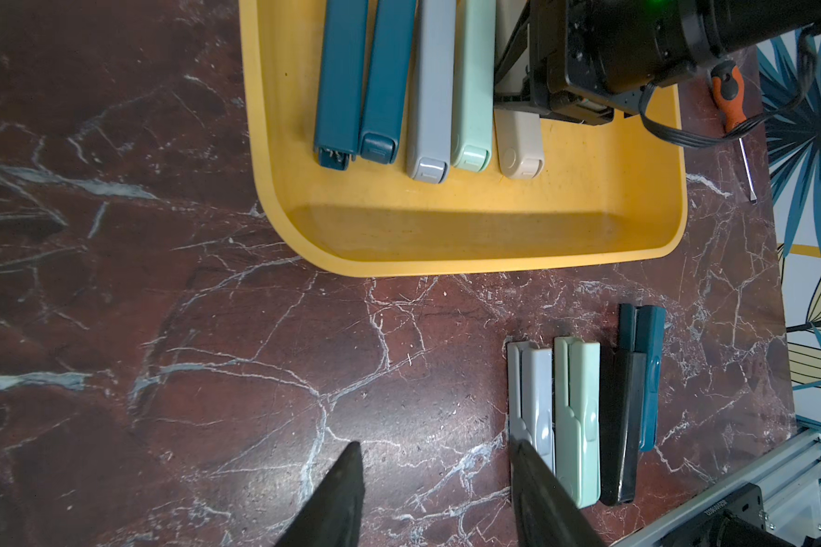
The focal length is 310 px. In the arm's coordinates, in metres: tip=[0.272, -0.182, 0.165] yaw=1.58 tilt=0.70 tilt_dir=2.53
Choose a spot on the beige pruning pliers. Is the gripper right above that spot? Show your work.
Beige pruning pliers: at (520, 144)
Spot straight below the gripper: (348, 367)
Error right in the picture ≈ 0.129 m
Error up in the picture ≈ 0.166 m
Picture right, in the arm's axes = (cos(yaw), sin(yaw)) = (cos(1.58), sin(1.58)) = (-0.009, 1.000)
Picture up, in the arm's axes = (-sin(yaw), cos(yaw)) = (-1.000, -0.009)
Move = error right × picture right + error up × picture up = 0.129 × (-0.009, 1.000) + 0.166 × (-1.000, -0.009) = (-0.167, 0.128) m
New position = tip + move = (0.272, -0.182) + (-0.167, 0.128) = (0.105, -0.054) m
Distance to move = √((-0.167)² + 0.128²) = 0.210 m
Lined up (within 0.02 m)? 0.210 ≥ 0.02, so no
